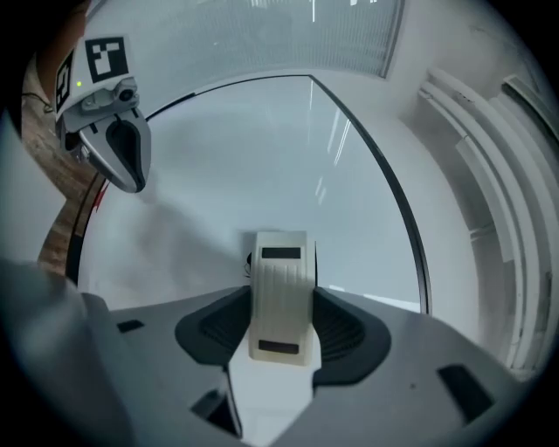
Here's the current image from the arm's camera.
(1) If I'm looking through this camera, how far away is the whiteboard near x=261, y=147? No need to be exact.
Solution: 210mm, roughly.
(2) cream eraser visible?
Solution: yes
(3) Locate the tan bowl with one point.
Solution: I don't see a tan bowl.
